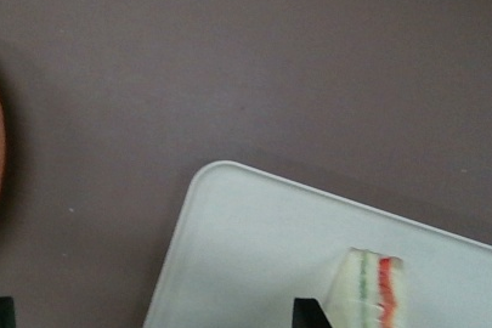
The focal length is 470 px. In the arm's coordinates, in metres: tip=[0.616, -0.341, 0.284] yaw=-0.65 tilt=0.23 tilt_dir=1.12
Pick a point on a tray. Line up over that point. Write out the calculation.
Tray: pixel (249, 269)
Going straight down, the gripper lands at: (192, 226)
Gap right in the picture ≈ 0.052 m
Gap up in the picture ≈ -0.041 m
Picture right, in the arm's axes = (cos(yaw), sin(yaw)) = (cos(-0.65), sin(-0.65)) = (0.796, -0.605)
Picture up, in the arm's axes = (-sin(yaw), cos(yaw)) = (0.605, 0.796)
Move = gap right × picture right + gap up × picture up = 0.052 × (0.796, -0.605) + (-0.041) × (0.605, 0.796) = (0.017, -0.064) m
Goal = tip + move = (0.616, -0.341) + (0.017, -0.064) = (0.633, -0.405) m
Distance to move = √(0.017² + (-0.064)²) = 0.066 m
Lined up already (within 0.02 m)? 0.066 ≥ 0.02, so no
